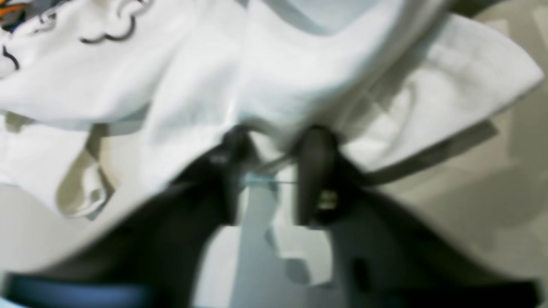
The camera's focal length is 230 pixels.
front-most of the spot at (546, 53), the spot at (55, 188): The spot at (546, 53)
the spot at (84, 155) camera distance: 15 cm
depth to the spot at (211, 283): 13 cm
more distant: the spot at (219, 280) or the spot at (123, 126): The spot at (123, 126)
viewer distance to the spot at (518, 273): 10 cm
